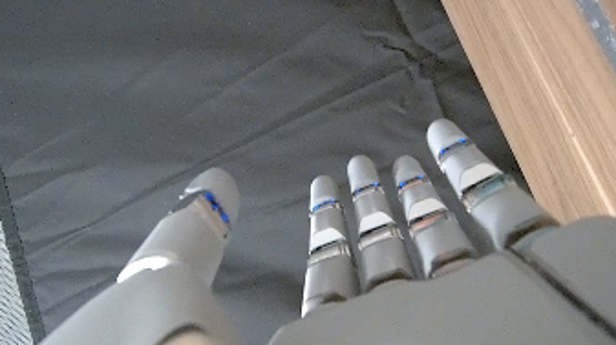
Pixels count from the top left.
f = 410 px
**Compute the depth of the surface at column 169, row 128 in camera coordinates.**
~64.2 cm

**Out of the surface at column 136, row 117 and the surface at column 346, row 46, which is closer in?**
The surface at column 346, row 46

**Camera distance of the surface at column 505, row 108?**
~42.1 cm

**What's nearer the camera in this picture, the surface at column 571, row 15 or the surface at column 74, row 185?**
The surface at column 571, row 15

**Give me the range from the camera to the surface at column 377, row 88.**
~54.3 cm

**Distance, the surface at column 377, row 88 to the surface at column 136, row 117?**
~38.7 cm

